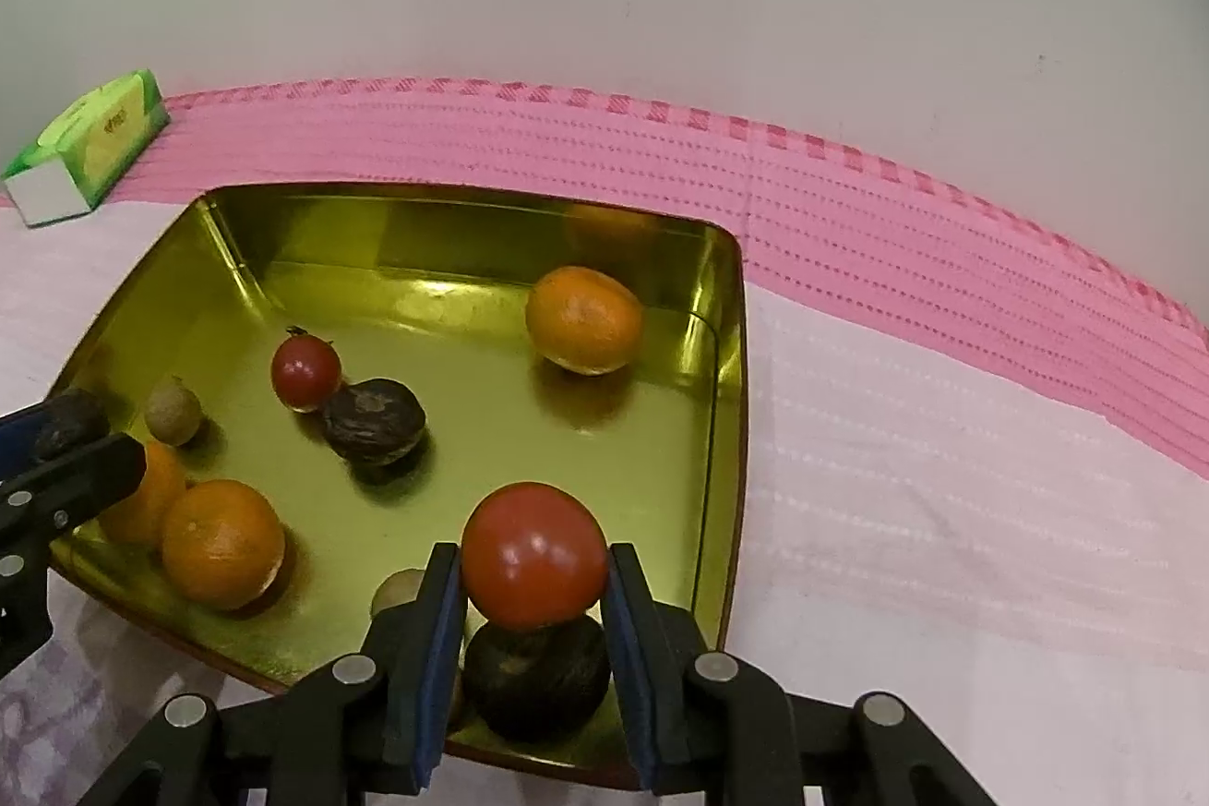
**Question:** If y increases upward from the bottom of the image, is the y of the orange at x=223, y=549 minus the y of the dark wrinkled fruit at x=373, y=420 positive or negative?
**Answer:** Negative

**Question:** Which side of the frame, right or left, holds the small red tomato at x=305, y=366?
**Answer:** Left

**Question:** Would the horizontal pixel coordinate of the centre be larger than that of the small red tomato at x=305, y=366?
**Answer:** Yes

